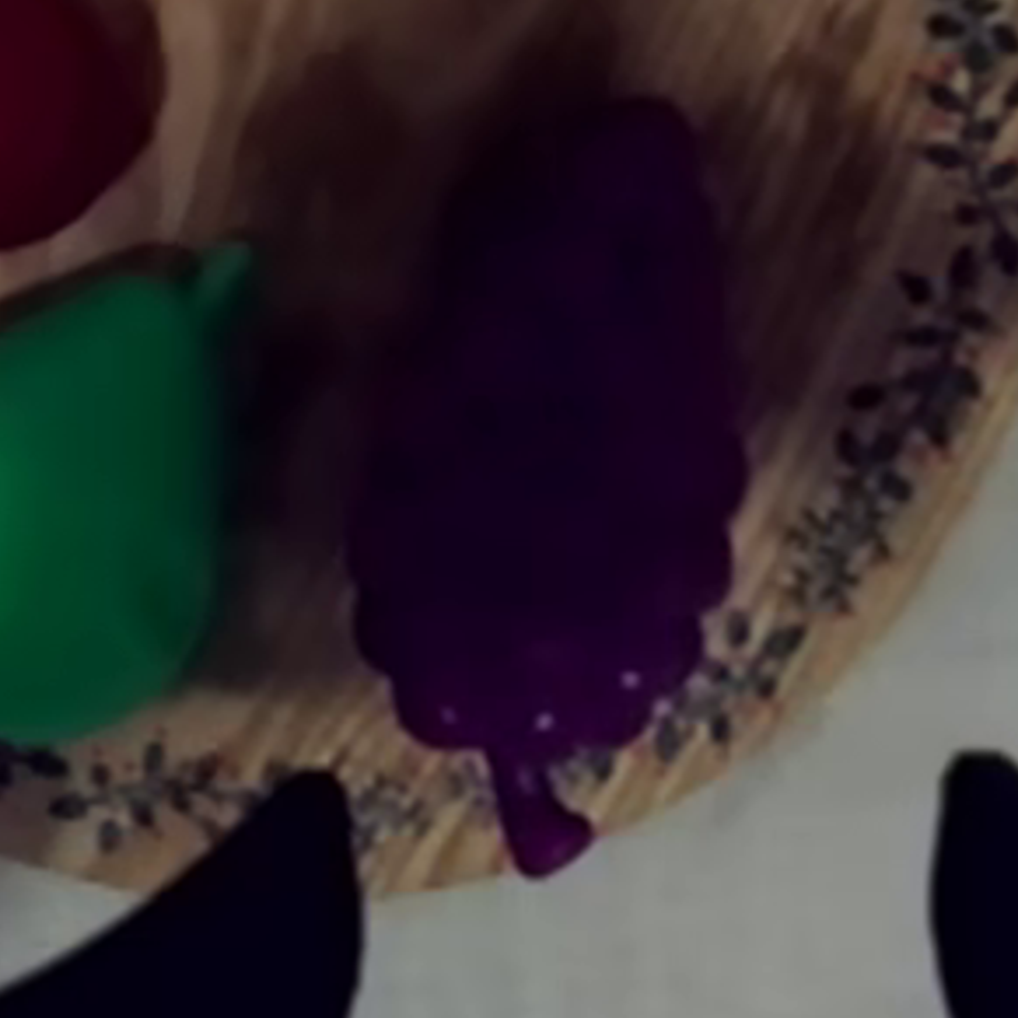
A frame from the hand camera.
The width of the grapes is 5.9 cm.
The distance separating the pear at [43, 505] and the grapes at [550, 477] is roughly 7.7 cm.
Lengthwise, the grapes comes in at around 11.1 cm.
